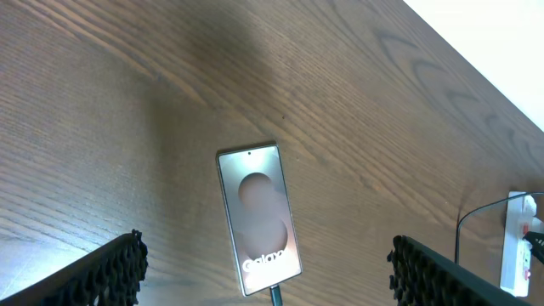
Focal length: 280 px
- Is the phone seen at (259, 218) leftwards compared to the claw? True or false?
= True.
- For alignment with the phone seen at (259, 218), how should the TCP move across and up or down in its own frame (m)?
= 0.017 left, 0.137 down
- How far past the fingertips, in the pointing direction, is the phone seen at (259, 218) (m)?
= 0.185
